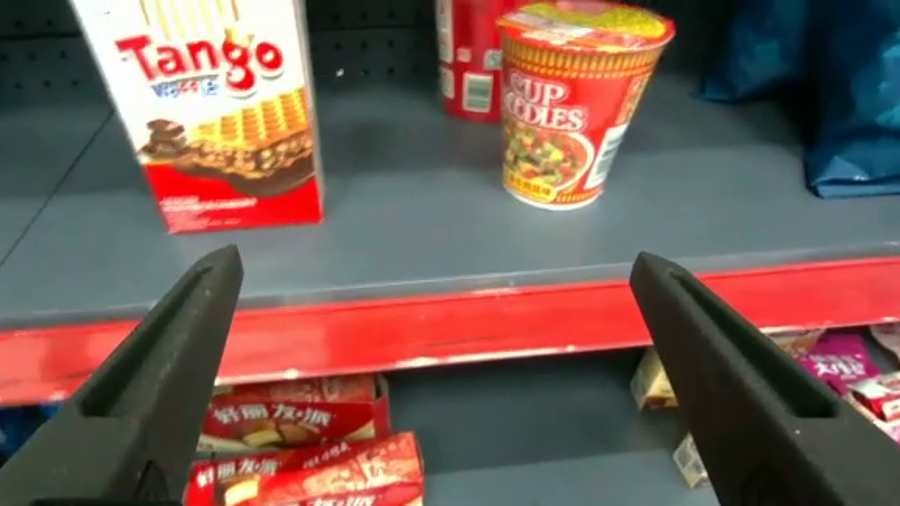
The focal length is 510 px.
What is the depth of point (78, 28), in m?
0.45
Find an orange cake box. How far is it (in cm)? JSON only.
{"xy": [318, 495], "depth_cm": 51.2}
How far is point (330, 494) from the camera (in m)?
0.51
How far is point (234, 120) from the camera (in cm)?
27.7
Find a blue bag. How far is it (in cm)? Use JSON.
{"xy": [757, 69], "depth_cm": 43.0}
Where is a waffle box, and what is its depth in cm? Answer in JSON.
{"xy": [200, 59], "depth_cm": 25.6}
